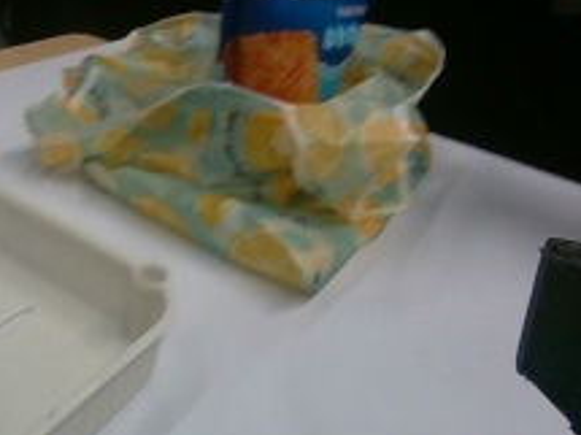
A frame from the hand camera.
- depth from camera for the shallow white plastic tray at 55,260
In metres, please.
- about 0.267 m
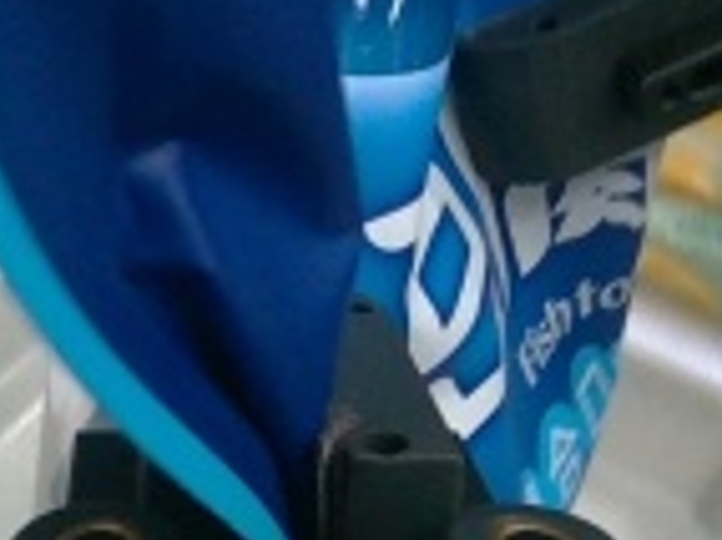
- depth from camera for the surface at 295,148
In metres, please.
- about 0.069 m
